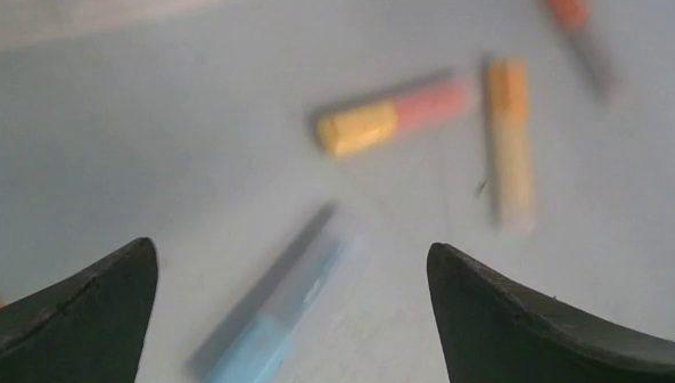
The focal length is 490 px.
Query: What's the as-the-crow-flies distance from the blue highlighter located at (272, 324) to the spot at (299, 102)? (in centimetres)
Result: Roughly 12.7 centimetres.
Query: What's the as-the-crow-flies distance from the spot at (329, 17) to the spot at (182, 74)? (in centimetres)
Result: Roughly 10.3 centimetres.
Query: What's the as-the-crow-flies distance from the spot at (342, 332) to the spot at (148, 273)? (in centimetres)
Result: Roughly 14.6 centimetres.
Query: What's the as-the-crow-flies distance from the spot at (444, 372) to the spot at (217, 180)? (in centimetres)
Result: Roughly 16.6 centimetres.
